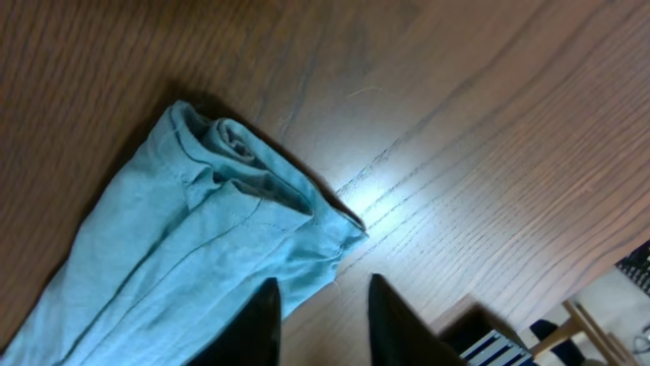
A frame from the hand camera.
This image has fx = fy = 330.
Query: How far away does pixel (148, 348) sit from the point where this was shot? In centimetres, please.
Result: It's about 24.8 cm away.
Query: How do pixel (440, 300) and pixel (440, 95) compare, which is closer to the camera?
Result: Pixel (440, 95).
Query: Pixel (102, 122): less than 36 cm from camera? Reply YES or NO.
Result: YES.
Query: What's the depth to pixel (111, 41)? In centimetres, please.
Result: I'd estimate 15.8 cm.
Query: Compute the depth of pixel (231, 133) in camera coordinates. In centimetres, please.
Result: I'd estimate 18.2 cm.
